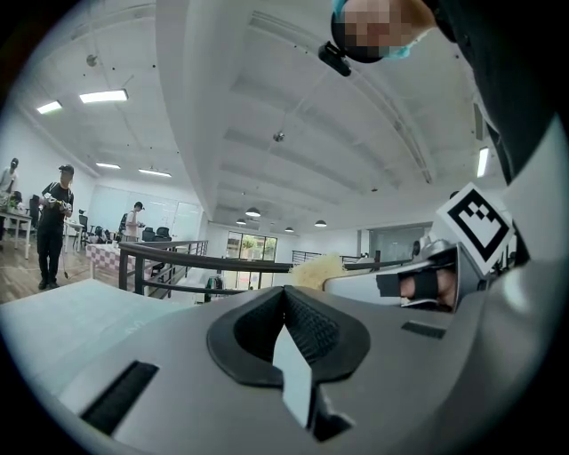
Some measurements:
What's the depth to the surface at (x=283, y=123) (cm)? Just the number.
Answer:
241.9
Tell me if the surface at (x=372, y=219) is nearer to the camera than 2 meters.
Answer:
No
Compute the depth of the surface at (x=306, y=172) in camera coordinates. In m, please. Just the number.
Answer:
4.111
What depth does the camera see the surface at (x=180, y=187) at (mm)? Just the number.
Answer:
4064
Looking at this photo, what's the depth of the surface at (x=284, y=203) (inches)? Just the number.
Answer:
242.7
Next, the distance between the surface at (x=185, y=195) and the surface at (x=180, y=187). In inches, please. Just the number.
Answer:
14.7
